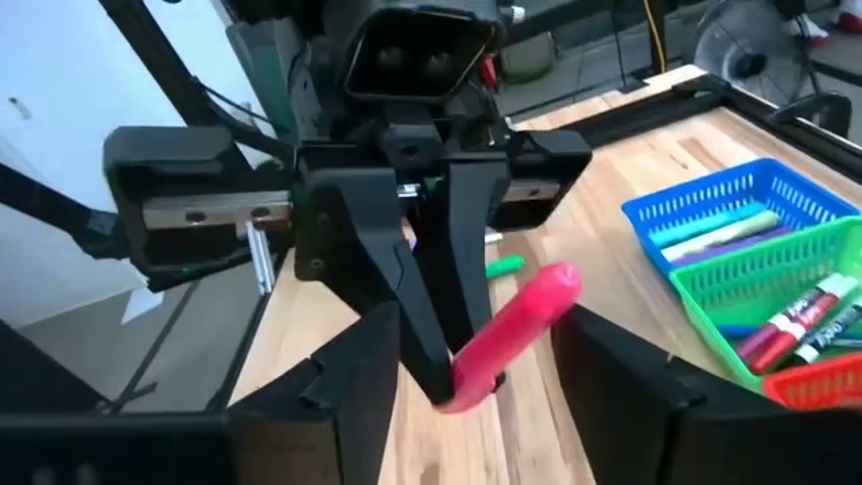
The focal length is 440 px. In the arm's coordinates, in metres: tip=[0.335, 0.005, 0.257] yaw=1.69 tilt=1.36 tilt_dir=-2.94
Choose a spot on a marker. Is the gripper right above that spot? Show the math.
Marker: at (519, 334)
Where the gripper would land: (488, 333)
Error right in the image ≈ 0.008 m
Error up in the image ≈ -0.009 m
Image right, in the arm's axes = (cos(yaw), sin(yaw)) = (cos(1.69), sin(1.69)) = (-0.119, 0.993)
Image up, in the arm's axes = (-sin(yaw), cos(yaw)) = (-0.993, -0.119)
Move = error right × image right + error up × image up = 0.008 × (-0.119, 0.993) + (-0.009) × (-0.993, -0.119) = (0.008, 0.009) m
Goal = tip + move = (0.335, 0.005) + (0.008, 0.009) = (0.343, 0.014) m
Distance to move = √(0.008² + 0.009²) = 0.012 m
Lined up (within 0.02 m)? 0.012 < 0.02, so yes
